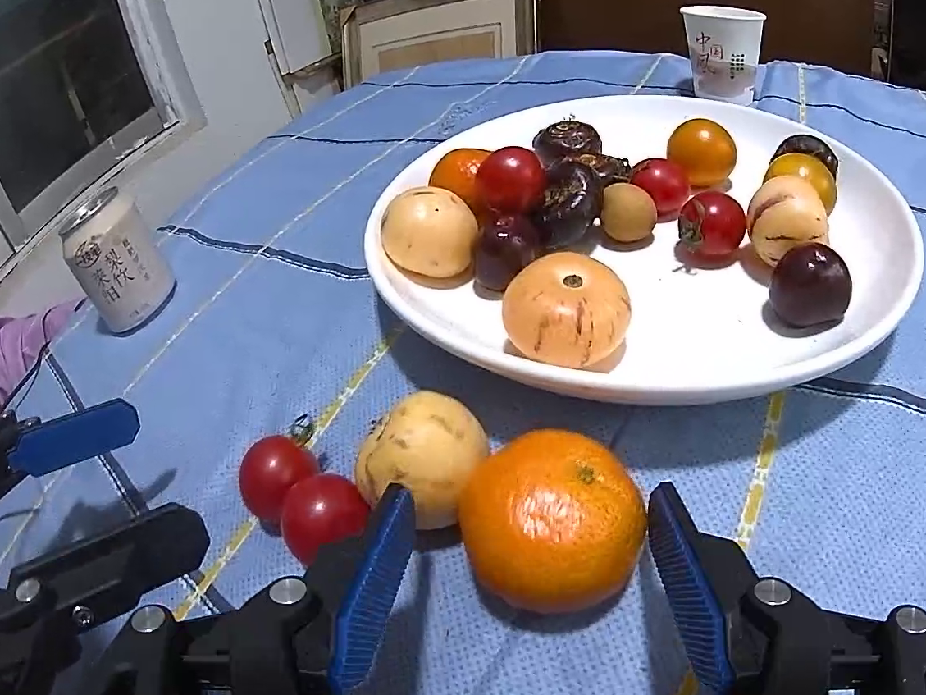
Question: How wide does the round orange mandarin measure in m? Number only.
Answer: 0.044

